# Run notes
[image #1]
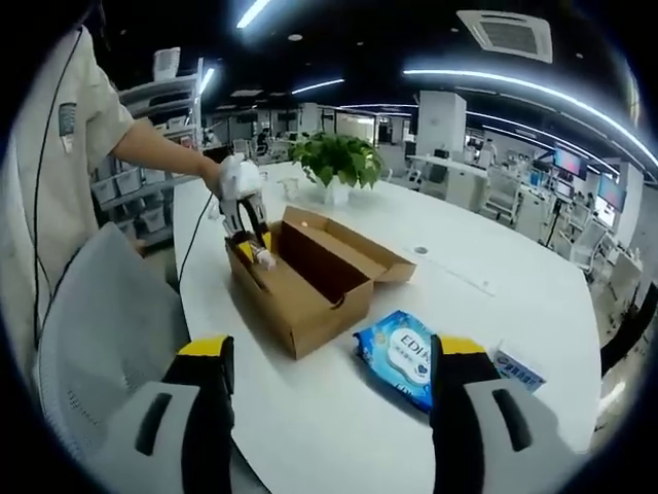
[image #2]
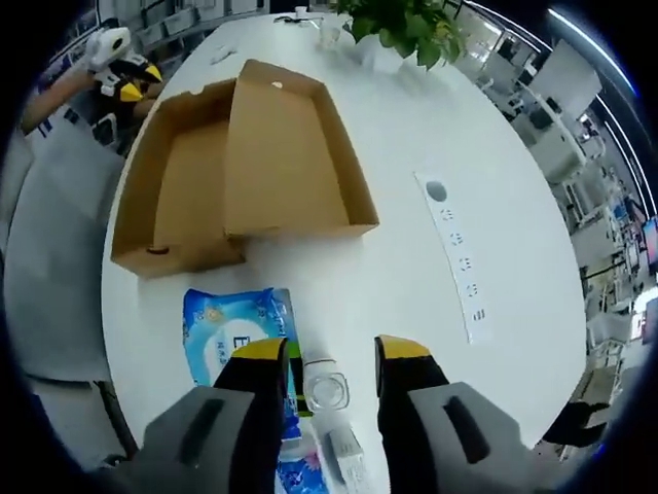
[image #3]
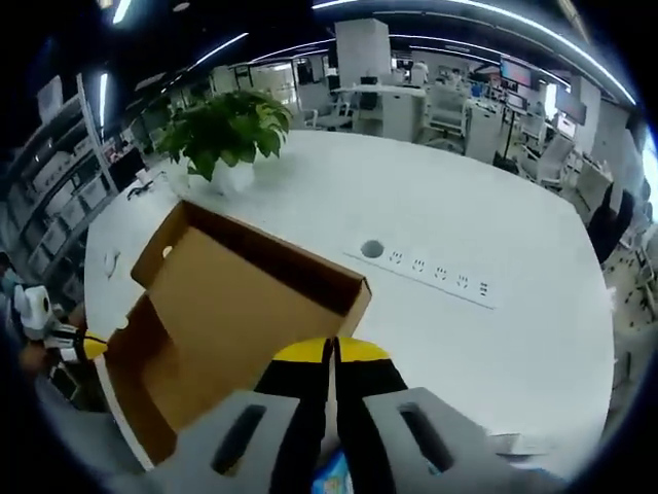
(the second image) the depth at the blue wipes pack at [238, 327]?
195 mm
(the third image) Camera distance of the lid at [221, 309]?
188 mm
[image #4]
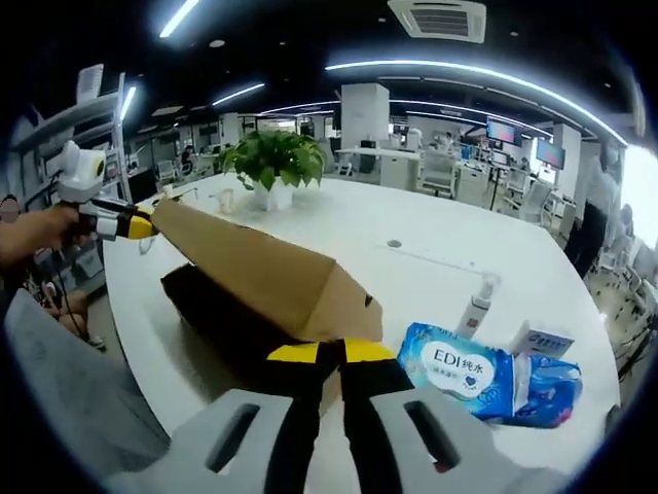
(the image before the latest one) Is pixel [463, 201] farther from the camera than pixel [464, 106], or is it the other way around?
pixel [464, 106]
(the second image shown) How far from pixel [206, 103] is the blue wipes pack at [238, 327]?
367 mm
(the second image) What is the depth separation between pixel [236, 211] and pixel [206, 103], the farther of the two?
93 mm
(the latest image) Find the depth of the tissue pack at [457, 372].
191 mm
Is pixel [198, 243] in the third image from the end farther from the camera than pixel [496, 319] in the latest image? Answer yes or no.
no
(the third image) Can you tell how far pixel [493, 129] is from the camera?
1770 mm
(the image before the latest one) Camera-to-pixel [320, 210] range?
480 mm
